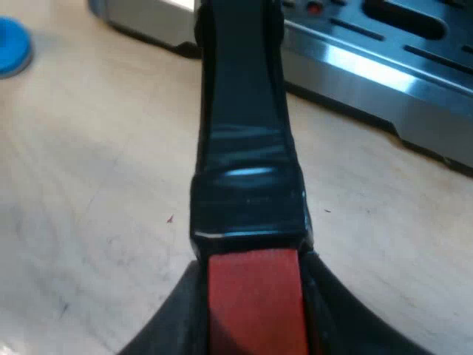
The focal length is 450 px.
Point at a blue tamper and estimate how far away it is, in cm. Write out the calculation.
Location: (11, 46)
Edge pixels: (16, 21), (16, 74)
Apparent span = 74 − 21 = 53 px
Real span ≈ 3.9 cm
Distance = focal length × real span / apparent span = 450 × 3.9 / 53 = 33.1 cm
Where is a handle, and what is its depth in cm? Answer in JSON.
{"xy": [244, 133], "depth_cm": 10.2}
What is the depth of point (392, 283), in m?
0.29
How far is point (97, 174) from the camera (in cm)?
31.0
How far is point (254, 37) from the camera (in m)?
0.11
